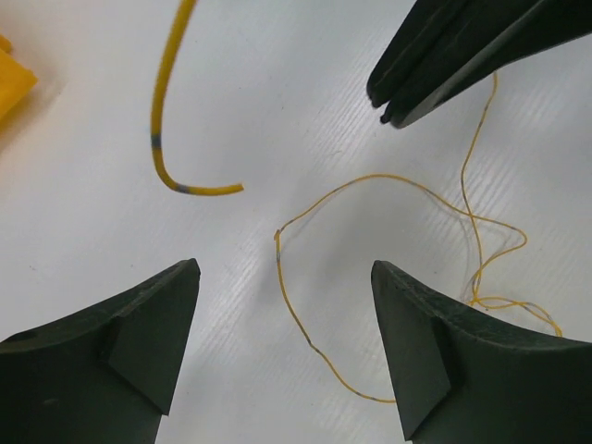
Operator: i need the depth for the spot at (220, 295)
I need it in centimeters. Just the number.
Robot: 26.6
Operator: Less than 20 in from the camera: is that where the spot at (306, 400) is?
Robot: yes
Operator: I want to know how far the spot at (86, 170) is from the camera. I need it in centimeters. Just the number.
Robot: 27.3
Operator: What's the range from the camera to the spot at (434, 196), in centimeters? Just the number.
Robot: 25.9
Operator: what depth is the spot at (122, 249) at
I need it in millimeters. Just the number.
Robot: 271
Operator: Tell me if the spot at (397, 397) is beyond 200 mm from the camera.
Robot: no
